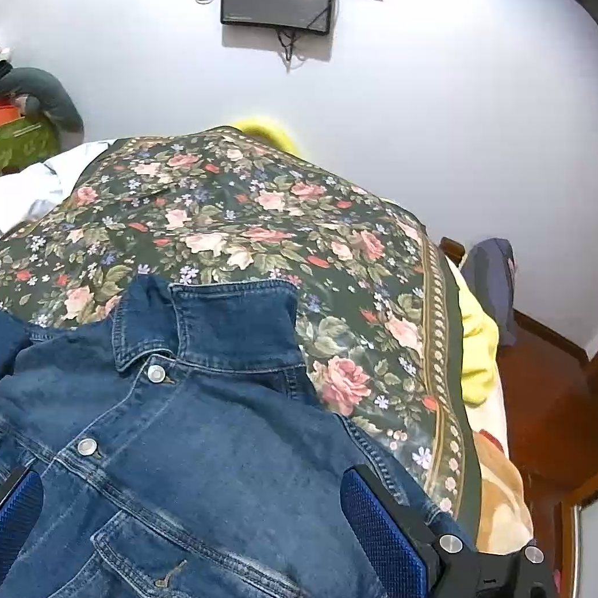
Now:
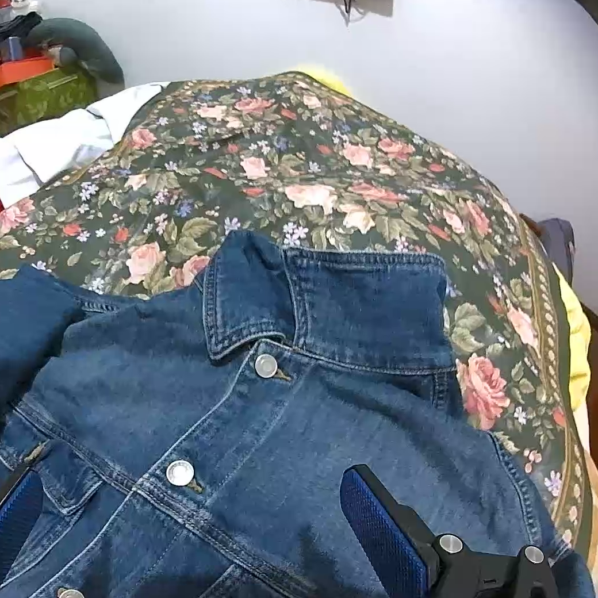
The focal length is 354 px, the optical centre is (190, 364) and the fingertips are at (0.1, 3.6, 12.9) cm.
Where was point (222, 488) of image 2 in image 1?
[114, 456]
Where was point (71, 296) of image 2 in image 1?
[21, 329]
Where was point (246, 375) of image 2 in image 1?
[141, 381]
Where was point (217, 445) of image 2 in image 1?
[114, 428]
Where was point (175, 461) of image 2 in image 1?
[84, 439]
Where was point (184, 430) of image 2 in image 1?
[93, 420]
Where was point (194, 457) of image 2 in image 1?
[97, 436]
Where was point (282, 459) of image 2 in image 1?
[162, 437]
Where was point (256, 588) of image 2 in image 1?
[136, 527]
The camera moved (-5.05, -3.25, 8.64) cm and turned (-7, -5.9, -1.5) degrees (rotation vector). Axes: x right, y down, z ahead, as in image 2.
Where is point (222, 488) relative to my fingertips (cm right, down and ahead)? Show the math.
Same point in image 1: (114, 456)
Lens distortion: small
Without the rotation = (114, 456) rotated by (7, 5.9, 1.5) degrees = (151, 408)
Disparity in y = 408 - 488 = -80 px
Pixels from centre = 408 - 364 = 44 px
Depth = (focal length * move down - pixels from centre * move ahead) / disparity = (354 * (-3.25) - 44 * 8.64) / (-80) = (-1150.5 - 380.16) / (-80) = -1530.66 / (-80) = 19.1 cm
Right of the camera: about 1.8 cm
Down from the camera: about 7.0 cm
From the fingertips = (right, down, depth) - fingertips = (1.8, 7.0, 19.1) - (0.1, 3.6, 12.9) = (1.7, 3.4, 6.2) cm
Between the fingers? no
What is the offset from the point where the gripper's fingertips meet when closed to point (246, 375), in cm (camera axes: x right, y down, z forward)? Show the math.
Same point in image 1: (141, 381)
Lens distortion: small
Without the rotation = (141, 381) rotated by (7, 5.9, 1.5) degrees = (178, 337)
Disparity in x = 178 - 246 = -68 px
Pixels from centre = 178 - 190 = -12 px
Depth = (focal length * move right - pixels from centre * move ahead) / disparity = (354 * (-5.05) - (-12) * 8.64) / (-68) = (-1787.7 - (-103.68)) / (-68) = -1684.02 / (-68) = 24.8 cm
Right of the camera = (x - centre x) * depth / focal length = (246 - 190) * 24.8 / 354 = 3.9 cm
Down from the camera = (y - centre y) * depth / focal length = (375 - 364) * 24.8 / 354 = 0.8 cm
From the fingertips = (right, down, depth) - fingertips = (3.9, 0.8, 24.8) - (0.1, 3.6, 12.9) = (3.8, -2.8, 11.9) cm
Between the fingers? no
